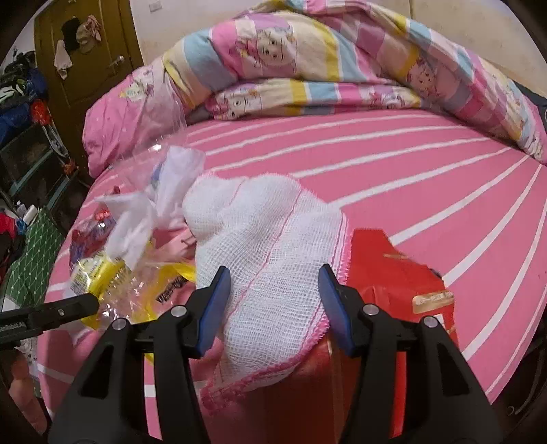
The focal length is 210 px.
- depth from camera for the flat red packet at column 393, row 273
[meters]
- around 0.115 m
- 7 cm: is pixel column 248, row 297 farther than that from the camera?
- yes
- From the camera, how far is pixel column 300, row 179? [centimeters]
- around 25.4 cm
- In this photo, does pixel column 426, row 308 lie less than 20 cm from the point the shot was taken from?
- yes
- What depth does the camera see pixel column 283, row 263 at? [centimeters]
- around 12.5 cm
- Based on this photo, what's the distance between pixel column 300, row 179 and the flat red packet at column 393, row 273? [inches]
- around 6.6 in
